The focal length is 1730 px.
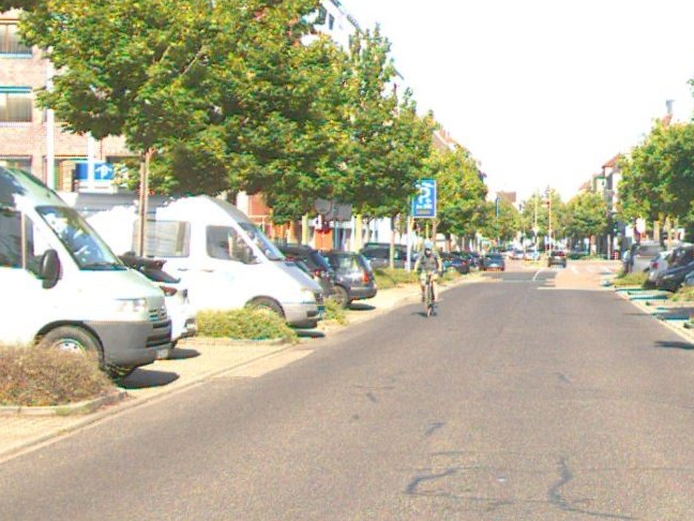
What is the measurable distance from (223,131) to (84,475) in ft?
81.6

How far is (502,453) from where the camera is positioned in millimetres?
13057

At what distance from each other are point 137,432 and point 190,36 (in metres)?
15.1

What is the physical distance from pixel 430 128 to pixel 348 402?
147 feet

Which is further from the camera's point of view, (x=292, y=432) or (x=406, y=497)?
(x=292, y=432)

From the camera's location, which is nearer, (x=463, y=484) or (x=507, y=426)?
(x=463, y=484)

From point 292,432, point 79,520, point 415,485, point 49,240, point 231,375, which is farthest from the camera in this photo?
point 231,375

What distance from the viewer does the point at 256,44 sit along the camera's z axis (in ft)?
127

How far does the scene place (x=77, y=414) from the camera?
17244mm

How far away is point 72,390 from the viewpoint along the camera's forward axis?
704 inches

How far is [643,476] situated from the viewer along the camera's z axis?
11644 millimetres

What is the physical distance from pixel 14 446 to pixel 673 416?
19.0 ft

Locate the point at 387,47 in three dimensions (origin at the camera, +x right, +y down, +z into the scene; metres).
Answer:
(1.42, -7.18, 61.86)

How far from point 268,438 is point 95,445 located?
1513mm

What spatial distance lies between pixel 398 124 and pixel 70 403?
44.1 m

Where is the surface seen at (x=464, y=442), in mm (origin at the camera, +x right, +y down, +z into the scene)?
(929, 1374, 13784)

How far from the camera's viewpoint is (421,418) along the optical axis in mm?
15782

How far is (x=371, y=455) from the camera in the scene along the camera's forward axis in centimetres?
1313

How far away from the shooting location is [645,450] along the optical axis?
1304cm

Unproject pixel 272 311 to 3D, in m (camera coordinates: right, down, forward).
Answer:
(-1.26, 0.85, 30.61)

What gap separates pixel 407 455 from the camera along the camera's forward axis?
42.7ft

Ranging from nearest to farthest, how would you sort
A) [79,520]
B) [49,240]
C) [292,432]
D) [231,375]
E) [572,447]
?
[79,520]
[572,447]
[292,432]
[49,240]
[231,375]
